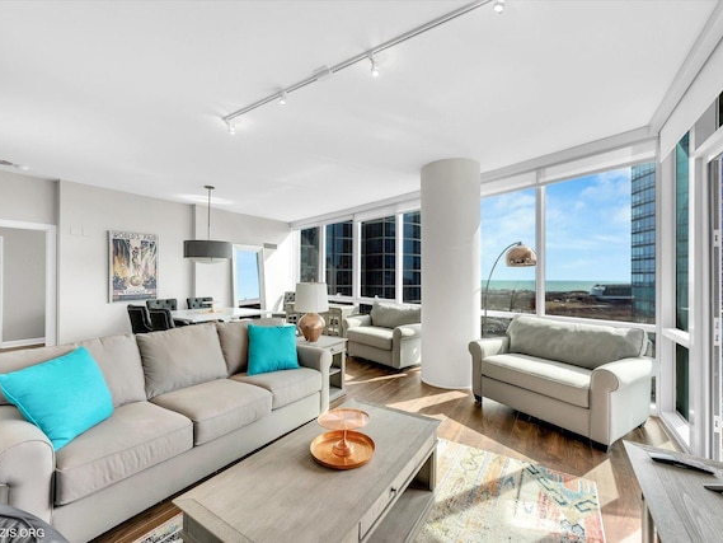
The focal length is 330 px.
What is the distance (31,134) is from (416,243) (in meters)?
5.02

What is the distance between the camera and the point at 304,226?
7963 millimetres

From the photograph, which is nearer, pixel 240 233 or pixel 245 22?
pixel 245 22

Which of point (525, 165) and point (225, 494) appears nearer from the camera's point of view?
point (225, 494)

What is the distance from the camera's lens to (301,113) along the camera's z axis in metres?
2.89

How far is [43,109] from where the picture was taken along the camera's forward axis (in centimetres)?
286

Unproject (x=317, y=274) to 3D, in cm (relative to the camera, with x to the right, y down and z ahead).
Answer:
(-104, 6, 769)

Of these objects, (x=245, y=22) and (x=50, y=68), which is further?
(x=50, y=68)

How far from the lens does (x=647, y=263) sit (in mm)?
3231

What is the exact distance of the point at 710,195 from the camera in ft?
7.57

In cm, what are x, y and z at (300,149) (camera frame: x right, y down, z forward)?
(-69, -137, 371)

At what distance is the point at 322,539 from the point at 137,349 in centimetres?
197

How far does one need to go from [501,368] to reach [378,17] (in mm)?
2875

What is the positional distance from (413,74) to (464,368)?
302 cm

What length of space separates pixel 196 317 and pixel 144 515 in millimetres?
3151

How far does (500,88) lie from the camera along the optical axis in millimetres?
2482

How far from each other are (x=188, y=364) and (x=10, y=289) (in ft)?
20.4

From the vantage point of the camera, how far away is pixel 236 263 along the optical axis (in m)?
7.20

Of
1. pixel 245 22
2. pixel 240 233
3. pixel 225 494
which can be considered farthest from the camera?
pixel 240 233

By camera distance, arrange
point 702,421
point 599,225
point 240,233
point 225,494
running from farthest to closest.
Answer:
point 240,233, point 599,225, point 702,421, point 225,494

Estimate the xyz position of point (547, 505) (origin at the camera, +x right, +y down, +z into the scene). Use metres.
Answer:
(1.05, 1.32, 1.88)

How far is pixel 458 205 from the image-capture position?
383 cm

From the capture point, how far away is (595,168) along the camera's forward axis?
11.7 ft
